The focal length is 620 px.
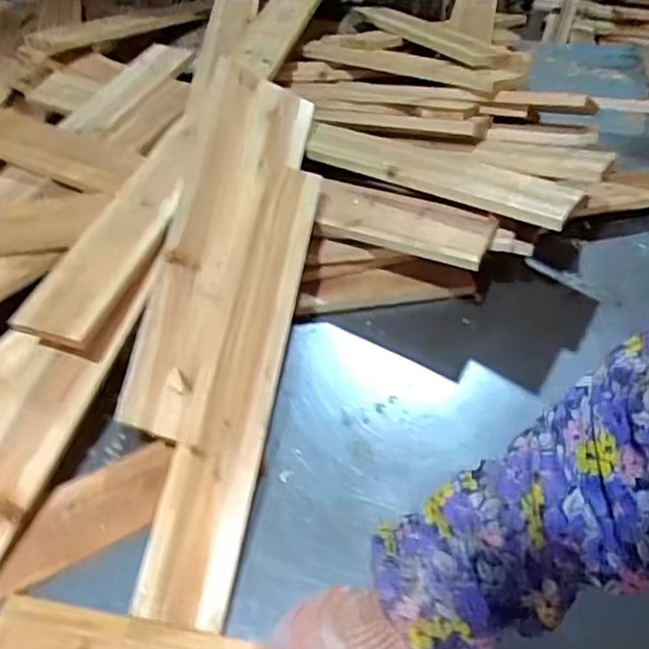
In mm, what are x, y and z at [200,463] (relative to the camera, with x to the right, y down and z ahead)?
(-117, 131, 584)

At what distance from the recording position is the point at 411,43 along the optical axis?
1.03 meters

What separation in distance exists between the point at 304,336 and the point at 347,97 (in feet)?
1.31

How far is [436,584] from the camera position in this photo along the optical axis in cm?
39.0

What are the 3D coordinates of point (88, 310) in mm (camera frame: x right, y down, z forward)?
(-241, -15, 629)

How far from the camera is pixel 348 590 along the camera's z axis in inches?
17.56

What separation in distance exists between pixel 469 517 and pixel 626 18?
7.722ft

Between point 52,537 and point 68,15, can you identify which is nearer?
point 52,537

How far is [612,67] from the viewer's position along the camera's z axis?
3.845ft

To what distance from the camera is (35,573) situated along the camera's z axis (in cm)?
55.6

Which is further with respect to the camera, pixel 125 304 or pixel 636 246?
pixel 636 246

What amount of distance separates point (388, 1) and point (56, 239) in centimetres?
86.6

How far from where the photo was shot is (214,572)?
55.6cm

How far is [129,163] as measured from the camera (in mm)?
811

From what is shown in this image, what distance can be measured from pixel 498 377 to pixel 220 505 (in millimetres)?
336

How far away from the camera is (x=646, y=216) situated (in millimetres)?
857

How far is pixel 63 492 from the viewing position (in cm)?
60.1

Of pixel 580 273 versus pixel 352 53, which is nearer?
pixel 580 273

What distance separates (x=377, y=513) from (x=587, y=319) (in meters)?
0.39

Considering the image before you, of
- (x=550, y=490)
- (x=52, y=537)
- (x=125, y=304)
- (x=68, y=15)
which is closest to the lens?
(x=550, y=490)

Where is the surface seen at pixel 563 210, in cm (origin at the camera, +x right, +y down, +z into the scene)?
(25.5, -12.2, 66.3)

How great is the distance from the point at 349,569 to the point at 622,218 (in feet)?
1.98

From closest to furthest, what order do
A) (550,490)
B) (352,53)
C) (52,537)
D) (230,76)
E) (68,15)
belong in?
1. (550,490)
2. (52,537)
3. (230,76)
4. (352,53)
5. (68,15)
